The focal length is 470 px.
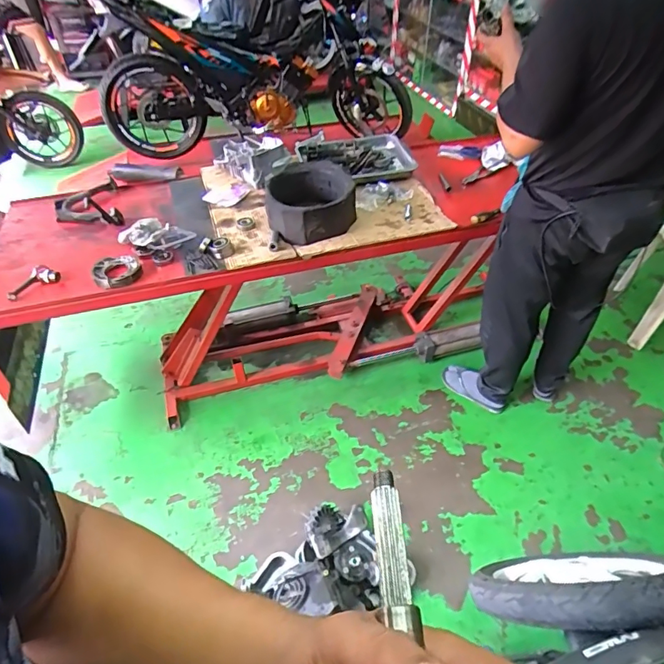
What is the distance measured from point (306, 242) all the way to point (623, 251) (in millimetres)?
847

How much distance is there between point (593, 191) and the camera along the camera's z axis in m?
1.082

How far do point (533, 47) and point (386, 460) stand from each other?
48.99 inches

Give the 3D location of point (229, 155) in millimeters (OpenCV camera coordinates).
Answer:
(-351, -607, 1599)

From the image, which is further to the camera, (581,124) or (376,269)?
(376,269)

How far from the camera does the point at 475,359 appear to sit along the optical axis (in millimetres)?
1963

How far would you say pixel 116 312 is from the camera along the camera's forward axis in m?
2.117

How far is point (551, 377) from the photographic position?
1679 mm

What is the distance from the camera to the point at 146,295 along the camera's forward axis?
122.7 centimetres

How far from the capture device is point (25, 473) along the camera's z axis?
0.288 m

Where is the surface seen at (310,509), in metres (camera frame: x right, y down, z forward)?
(-0.066, 0.544, 1.427)

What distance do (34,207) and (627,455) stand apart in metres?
2.107

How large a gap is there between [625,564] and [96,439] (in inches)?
65.48

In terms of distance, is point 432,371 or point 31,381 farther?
point 432,371

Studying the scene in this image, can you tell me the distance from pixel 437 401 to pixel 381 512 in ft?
5.180

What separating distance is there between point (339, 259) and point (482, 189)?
63.3 cm

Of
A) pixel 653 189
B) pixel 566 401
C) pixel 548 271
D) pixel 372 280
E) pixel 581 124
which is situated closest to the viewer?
pixel 581 124

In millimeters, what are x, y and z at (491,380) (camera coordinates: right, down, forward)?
(558, 170, 1631)

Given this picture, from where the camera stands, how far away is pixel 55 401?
178.8cm

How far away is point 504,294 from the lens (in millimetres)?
1358

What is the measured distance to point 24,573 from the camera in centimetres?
23.0

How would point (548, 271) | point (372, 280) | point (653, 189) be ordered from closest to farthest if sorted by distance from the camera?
point (653, 189) → point (548, 271) → point (372, 280)

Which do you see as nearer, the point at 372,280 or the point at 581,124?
the point at 581,124
